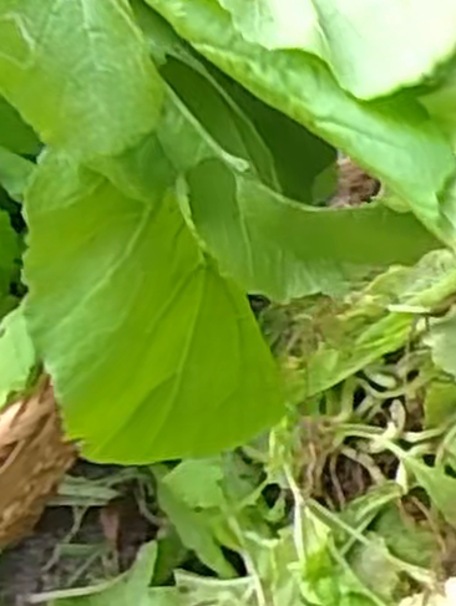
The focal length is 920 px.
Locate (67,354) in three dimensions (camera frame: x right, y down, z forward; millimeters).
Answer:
(-47, 14, 288)

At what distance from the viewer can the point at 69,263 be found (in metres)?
0.288

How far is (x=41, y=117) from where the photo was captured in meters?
0.255

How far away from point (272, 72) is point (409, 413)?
0.278 m

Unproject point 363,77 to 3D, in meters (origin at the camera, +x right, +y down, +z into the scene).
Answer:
(0.031, -0.053, 0.209)

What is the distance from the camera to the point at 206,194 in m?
0.282

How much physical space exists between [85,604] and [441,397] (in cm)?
22.5

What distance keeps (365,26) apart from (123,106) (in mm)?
74

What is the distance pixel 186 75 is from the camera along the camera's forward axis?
10.63 inches

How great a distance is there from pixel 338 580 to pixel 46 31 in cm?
28.8

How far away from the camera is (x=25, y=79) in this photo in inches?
9.96

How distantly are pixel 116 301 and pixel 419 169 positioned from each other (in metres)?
0.122

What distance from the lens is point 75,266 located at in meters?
0.289

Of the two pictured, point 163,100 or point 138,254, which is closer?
point 163,100

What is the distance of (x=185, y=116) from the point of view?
0.862ft

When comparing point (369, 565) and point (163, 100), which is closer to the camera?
point (163, 100)

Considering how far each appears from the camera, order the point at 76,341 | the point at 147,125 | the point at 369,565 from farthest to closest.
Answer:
the point at 369,565
the point at 76,341
the point at 147,125

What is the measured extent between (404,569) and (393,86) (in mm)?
306

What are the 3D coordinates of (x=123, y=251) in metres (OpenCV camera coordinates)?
(-0.032, -0.016, 0.292)

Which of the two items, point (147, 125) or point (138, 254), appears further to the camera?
point (138, 254)

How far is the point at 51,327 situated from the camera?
11.35 inches

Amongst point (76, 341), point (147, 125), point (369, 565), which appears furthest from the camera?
point (369, 565)

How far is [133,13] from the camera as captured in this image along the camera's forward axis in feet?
0.868
